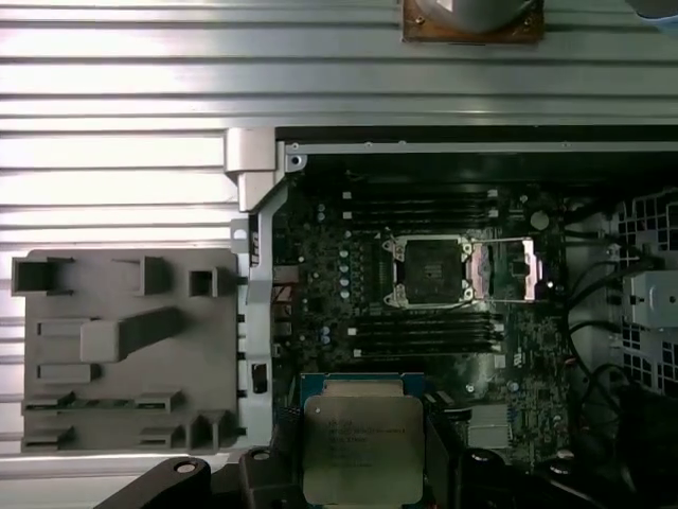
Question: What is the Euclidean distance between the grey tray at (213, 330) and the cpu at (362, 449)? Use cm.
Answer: 32.3

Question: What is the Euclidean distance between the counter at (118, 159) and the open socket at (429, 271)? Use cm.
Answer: 35.1

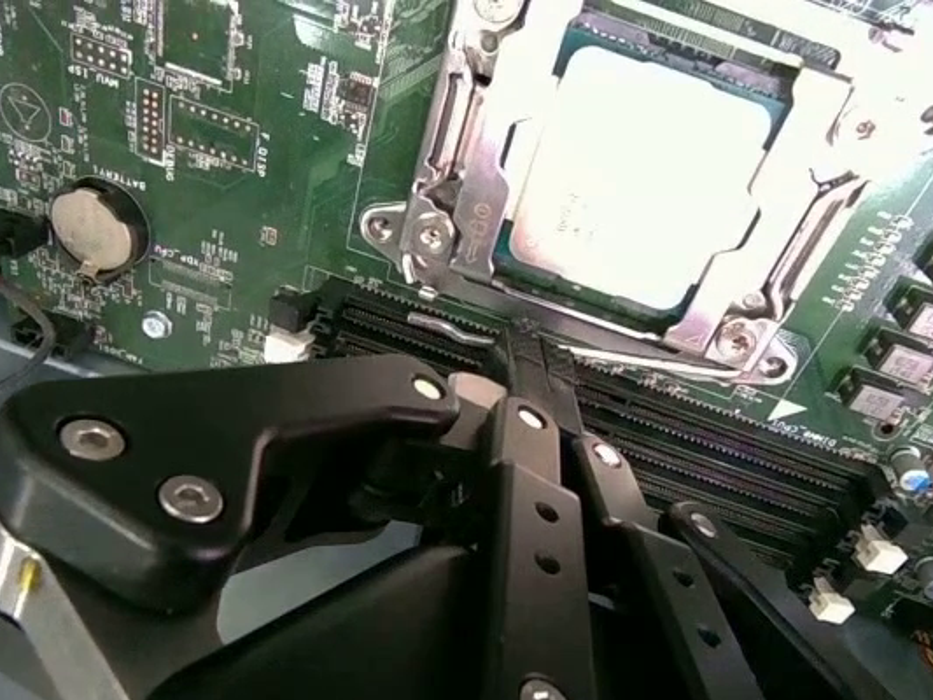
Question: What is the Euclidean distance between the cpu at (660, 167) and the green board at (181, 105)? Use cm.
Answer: 10.2

